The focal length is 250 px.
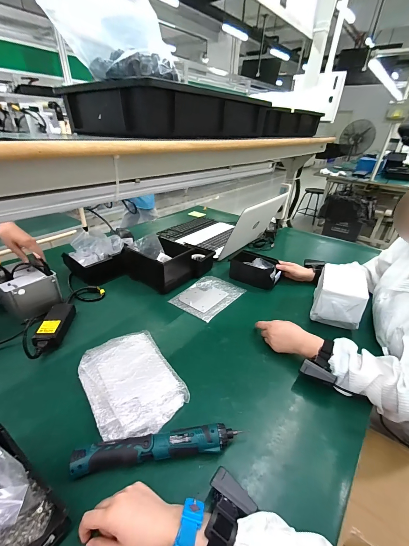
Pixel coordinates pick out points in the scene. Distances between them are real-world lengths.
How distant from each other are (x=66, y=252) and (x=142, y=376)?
0.618m

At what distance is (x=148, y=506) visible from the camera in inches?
11.88

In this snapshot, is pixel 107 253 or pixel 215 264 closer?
pixel 107 253

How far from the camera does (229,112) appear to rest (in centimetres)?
56.6

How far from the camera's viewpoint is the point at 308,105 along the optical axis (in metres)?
1.146

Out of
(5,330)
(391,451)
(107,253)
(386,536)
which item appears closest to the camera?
(386,536)

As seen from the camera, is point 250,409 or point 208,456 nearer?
point 208,456

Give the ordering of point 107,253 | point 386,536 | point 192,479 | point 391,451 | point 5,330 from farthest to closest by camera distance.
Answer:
point 107,253, point 5,330, point 391,451, point 386,536, point 192,479

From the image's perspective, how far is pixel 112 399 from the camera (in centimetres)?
45.4

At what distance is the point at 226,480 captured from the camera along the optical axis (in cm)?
33.9

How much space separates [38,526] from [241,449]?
31.0cm

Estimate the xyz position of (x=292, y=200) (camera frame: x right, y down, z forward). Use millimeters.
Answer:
(453, -362, 1334)

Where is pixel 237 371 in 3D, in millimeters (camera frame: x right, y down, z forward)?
(77, 234, 570)

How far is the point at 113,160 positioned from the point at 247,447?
536 mm

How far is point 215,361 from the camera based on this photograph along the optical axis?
1.935 feet

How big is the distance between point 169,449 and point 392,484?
0.487 m

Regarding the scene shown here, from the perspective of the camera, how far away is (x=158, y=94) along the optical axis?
1.404 ft

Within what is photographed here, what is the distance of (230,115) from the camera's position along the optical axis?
0.572m

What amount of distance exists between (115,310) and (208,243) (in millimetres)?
559

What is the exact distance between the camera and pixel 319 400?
49.4 centimetres

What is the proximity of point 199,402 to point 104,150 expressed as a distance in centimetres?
46.9

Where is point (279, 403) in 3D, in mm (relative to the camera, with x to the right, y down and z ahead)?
(154, 271, 497)

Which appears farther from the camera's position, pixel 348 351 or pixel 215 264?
pixel 215 264
